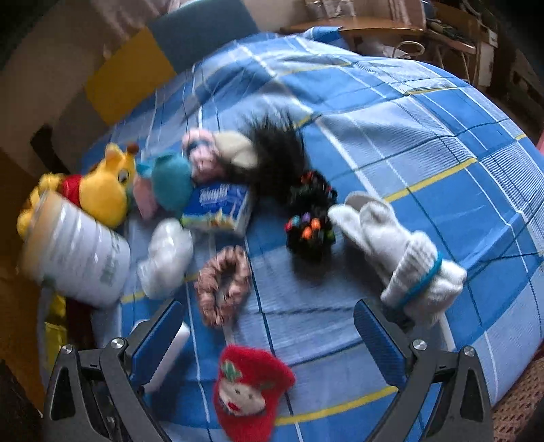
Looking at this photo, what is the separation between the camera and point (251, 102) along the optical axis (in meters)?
0.317

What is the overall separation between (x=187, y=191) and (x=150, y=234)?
0.092 m

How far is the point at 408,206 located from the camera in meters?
0.162

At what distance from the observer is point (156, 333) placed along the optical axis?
0.080 metres

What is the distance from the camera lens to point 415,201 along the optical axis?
16.1 centimetres

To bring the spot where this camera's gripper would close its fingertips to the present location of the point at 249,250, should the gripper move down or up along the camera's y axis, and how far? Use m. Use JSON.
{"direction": "up", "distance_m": 0.024}

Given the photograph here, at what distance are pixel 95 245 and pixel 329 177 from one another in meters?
0.295

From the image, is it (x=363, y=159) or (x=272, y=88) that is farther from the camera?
(x=272, y=88)

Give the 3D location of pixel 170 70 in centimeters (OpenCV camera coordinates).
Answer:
(-37.5, -64.3, 54.7)

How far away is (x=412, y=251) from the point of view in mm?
103

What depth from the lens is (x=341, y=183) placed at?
0.197 meters

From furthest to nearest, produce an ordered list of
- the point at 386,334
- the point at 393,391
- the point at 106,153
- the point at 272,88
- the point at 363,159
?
1. the point at 272,88
2. the point at 106,153
3. the point at 363,159
4. the point at 393,391
5. the point at 386,334

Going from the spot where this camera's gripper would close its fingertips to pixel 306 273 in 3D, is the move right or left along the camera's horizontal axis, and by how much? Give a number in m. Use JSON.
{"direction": "right", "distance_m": 0.032}

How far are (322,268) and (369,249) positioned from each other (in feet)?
0.150

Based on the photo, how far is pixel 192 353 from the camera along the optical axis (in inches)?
6.70

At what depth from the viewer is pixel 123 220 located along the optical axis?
0.302 m

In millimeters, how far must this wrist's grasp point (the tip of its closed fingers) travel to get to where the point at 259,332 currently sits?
53

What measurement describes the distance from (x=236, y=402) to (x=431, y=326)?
15.1cm

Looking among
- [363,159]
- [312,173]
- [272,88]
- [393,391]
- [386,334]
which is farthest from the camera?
[272,88]

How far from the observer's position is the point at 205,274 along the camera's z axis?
0.582 feet

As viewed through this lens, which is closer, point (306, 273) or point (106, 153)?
point (306, 273)

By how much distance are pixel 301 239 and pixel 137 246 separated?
0.238m

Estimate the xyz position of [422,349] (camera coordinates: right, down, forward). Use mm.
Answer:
(62, 44, 57)

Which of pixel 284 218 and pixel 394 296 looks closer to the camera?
pixel 394 296

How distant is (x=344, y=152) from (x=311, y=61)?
28.1 cm

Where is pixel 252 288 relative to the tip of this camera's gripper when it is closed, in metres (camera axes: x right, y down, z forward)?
(-0.015, 0.008, 0.053)

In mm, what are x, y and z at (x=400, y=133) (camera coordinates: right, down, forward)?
(160, -125, 192)
